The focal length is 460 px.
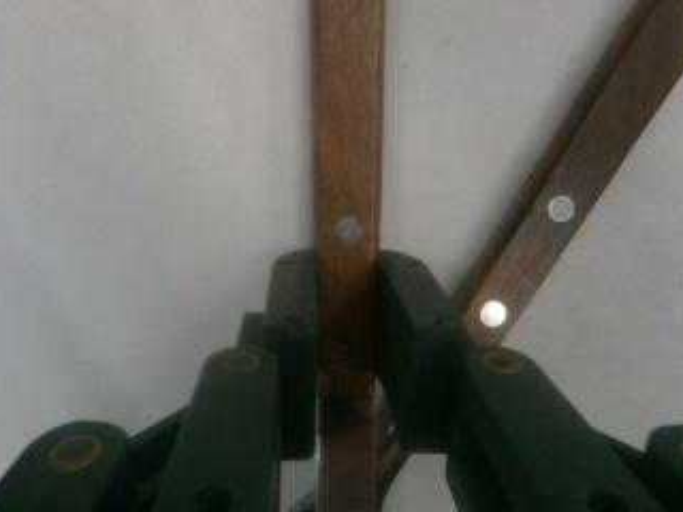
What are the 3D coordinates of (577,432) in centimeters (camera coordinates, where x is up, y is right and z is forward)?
(-2.1, 2.8, 5.7)

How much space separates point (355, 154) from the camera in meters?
0.086

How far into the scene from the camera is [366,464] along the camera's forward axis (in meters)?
0.092

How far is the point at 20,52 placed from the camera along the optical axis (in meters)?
0.098

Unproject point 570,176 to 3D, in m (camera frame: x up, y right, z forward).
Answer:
(0.017, 0.049, 0.104)

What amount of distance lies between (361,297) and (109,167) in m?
0.065

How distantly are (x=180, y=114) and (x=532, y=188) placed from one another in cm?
8.1

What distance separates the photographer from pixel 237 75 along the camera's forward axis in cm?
10.4

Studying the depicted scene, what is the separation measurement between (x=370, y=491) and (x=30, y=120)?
109mm

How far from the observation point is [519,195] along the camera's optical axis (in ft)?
0.357

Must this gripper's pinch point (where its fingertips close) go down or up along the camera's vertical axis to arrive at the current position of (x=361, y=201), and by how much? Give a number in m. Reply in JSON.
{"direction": "up", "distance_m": 0.019}

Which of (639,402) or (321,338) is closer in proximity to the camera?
(321,338)

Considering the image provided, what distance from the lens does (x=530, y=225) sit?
0.104m

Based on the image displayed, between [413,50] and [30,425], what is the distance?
12.7 cm

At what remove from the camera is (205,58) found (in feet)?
0.336

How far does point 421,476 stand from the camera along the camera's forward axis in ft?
0.350

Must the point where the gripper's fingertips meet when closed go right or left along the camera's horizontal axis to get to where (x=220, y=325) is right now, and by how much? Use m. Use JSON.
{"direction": "left", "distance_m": 0.028}

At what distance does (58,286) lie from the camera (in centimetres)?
10.3

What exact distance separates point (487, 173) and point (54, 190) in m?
0.101

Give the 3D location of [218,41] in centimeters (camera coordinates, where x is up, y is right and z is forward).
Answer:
(4.8, -2.8, 10.2)

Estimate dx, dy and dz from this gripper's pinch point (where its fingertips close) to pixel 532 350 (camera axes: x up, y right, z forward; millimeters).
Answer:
(-14, 46, 3)

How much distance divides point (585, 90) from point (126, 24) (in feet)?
0.341

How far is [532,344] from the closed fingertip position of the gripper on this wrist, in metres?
0.048

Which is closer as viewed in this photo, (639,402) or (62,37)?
(62,37)
